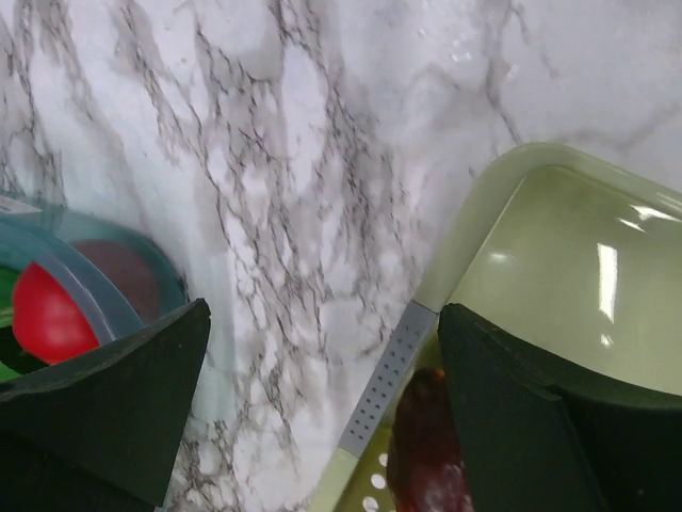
From the tips of the fingers, how far is it to the tomato at [50, 328]?

7 inches

